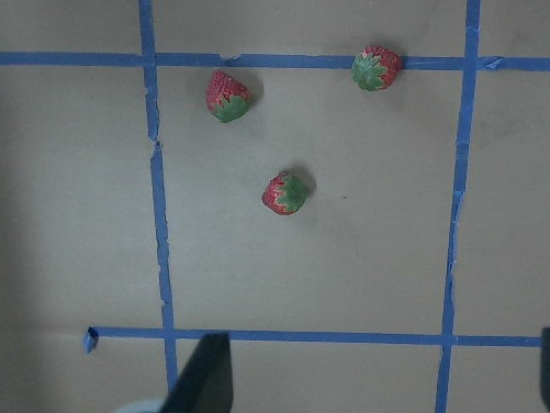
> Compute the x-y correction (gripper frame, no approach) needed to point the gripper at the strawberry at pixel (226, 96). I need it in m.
0.098 metres to the left / 0.081 metres up
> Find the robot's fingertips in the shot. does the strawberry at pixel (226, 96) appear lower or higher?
higher
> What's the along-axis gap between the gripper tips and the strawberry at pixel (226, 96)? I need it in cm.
approx. 21.0 centimetres
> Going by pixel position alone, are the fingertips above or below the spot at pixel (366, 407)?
above
